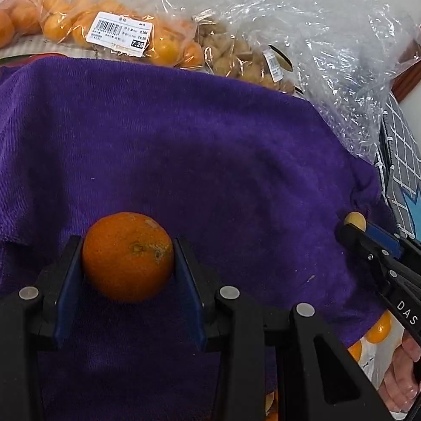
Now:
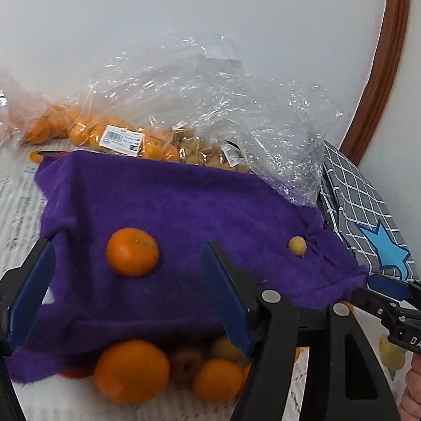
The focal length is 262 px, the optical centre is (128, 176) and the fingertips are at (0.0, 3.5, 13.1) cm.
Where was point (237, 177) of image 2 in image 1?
[285, 102]
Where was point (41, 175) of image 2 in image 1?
out of view
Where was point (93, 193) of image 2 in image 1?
[70, 125]
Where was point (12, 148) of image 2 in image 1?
out of view
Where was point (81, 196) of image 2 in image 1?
[46, 137]
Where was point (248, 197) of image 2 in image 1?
[295, 129]
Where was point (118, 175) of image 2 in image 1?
[111, 91]
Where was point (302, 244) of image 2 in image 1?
[361, 223]
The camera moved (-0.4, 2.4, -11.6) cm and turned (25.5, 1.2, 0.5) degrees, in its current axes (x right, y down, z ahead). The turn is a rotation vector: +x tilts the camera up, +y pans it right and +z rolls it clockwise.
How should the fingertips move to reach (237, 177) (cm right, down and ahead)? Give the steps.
Same point in image 1: (285, 102)
Lens distortion: too large to triangulate
Estimated depth ≈ 33.6 cm
Right of the camera ≈ 14.8 cm
Down from the camera ≈ 0.1 cm
From the fingertips = (right, down, depth) − fingertips = (14.8, 0.1, 33.6) − (0.0, 3.5, 13.1) = (14.8, -3.4, 20.5) cm
Would the fingertips close on that exact spot? no
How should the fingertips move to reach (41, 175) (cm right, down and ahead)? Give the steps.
Same point in image 1: out of view, so can't triangulate
Estimated depth ≈ 28.5 cm
Right of the camera ≈ -9.8 cm
Down from the camera ≈ -0.1 cm
From the fingertips = (right, down, depth) − fingertips = (-9.8, -0.1, 28.5) − (0.0, 3.5, 13.1) = (-9.8, -3.6, 15.4) cm
Would the fingertips close on that exact spot? no
